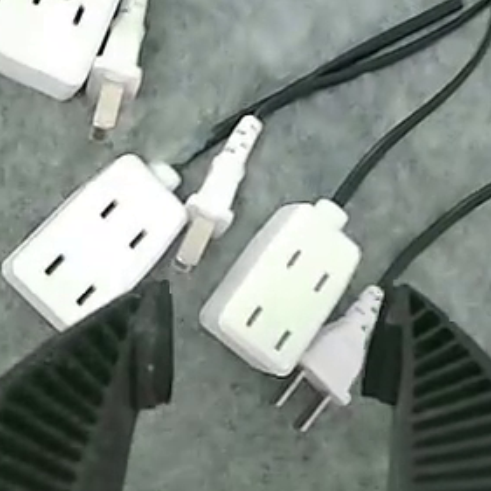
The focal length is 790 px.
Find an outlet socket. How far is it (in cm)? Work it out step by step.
Position in the image: (278, 283)
Edges: (237, 353), (338, 209)
Span in pixels = sqrt((338 - 237)^2 + (353 - 209)^2) = 176 px
Real span: about 5.6 cm
Depth = focal length * real span / span in pixels = 790 * 5.6 / 176 = 25.1 cm
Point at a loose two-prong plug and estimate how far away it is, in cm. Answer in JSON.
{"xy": [332, 359], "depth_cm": 24.6}
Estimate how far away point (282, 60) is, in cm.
26.3
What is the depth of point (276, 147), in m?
0.261
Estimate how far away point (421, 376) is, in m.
0.108
